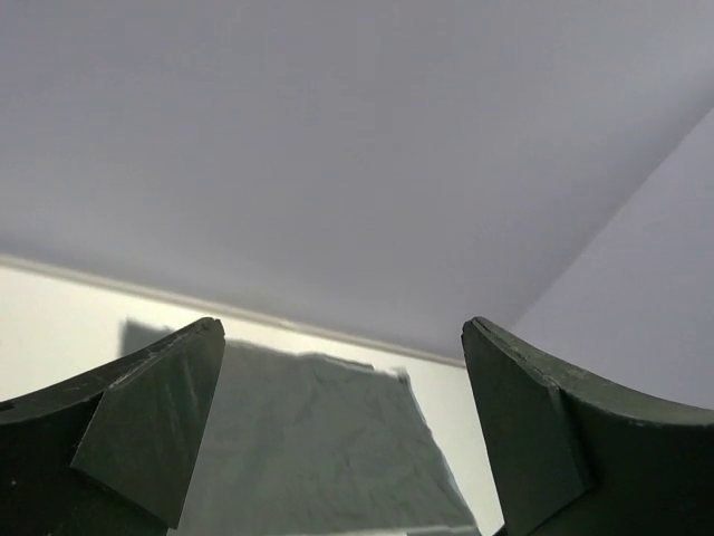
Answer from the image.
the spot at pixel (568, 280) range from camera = 99.1 cm
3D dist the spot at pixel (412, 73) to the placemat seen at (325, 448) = 55.5 cm
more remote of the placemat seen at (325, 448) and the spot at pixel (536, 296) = the spot at pixel (536, 296)
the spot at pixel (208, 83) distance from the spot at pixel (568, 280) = 83.9 cm
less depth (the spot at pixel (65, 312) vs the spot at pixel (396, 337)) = the spot at pixel (65, 312)
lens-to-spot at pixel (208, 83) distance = 56.1 cm
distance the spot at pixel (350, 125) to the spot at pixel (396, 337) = 50.3 cm
